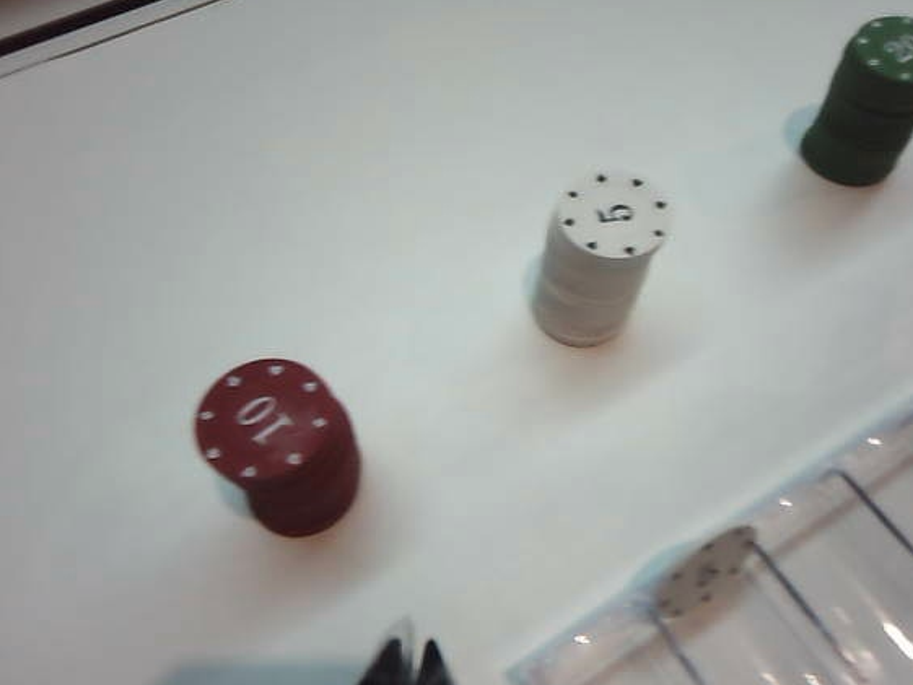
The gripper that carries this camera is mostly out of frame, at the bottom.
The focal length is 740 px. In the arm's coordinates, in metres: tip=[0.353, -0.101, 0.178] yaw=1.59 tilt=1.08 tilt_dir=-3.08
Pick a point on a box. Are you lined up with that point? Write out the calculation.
Box: at (565, 684)
Going straight down, the gripper lands: below the picture
Gap right in the picture ≈ 0.024 m
Gap up in the picture ≈ 0.024 m
Picture right, in the arm's axes = (cos(yaw), sin(yaw)) = (cos(1.59), sin(1.59)) = (-0.019, 1.000)
Picture up, in the arm's axes = (-sin(yaw), cos(yaw)) = (-1.000, -0.019)
Move = gap right · picture right + gap up · picture up = 0.024 · (-0.019, 1.000) + 0.024 · (-1.000, -0.019) = (-0.024, 0.024) m
Goal = tip + move = (0.353, -0.101) + (-0.024, 0.024) = (0.329, -0.077) m
Length of the move = √((-0.024)² + 0.024²) = 0.034 m
Lined up (within 0.02 m)? 0.034 ≥ 0.02, so no
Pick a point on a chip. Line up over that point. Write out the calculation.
Chip: at (707, 573)
Going straight down, the gripper lands: below the picture
Gap right in the picture ≈ 0.068 m
Gap up in the picture ≈ 0.052 m
Picture right, in the arm's axes = (cos(yaw), sin(yaw)) = (cos(1.59), sin(1.59)) = (-0.019, 1.000)
Picture up, in the arm's axes = (-sin(yaw), cos(yaw)) = (-1.000, -0.019)
Move = gap right · picture right + gap up · picture up = 0.068 · (-0.019, 1.000) + 0.052 · (-1.000, -0.019) = (-0.053, 0.067) m
Goal = tip + move = (0.353, -0.101) + (-0.053, 0.067) = (0.300, -0.034) m
Length of the move = √((-0.053)² + 0.067²) = 0.085 m
Lined up already (within 0.02 m)? 0.085 ≥ 0.02, so no
